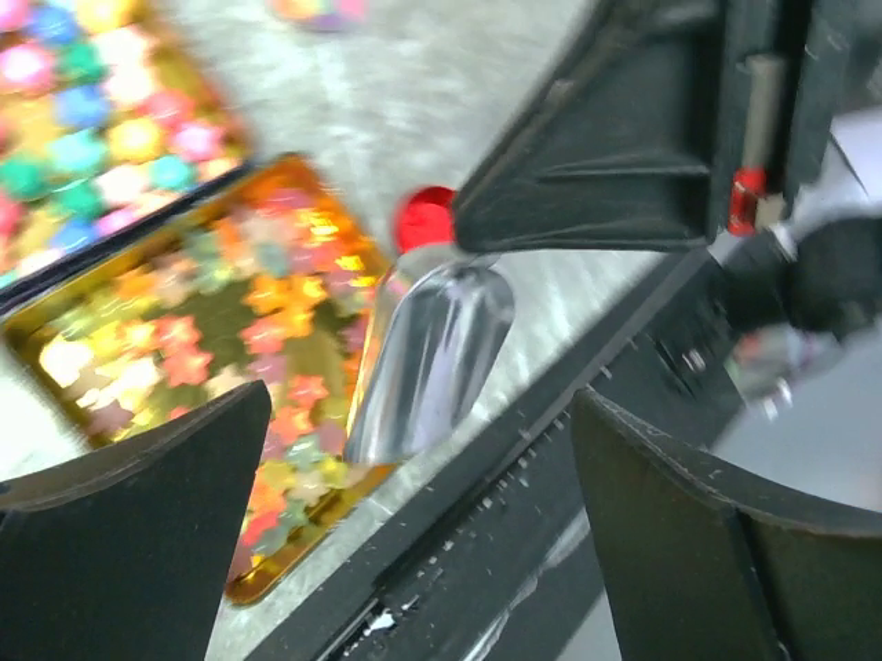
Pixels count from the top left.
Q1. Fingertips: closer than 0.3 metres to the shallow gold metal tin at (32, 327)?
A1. yes

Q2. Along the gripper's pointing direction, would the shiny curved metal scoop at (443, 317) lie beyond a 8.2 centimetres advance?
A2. no

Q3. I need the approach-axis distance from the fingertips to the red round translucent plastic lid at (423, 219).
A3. 21.5 centimetres

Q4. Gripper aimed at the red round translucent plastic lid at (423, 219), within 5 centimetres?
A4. no

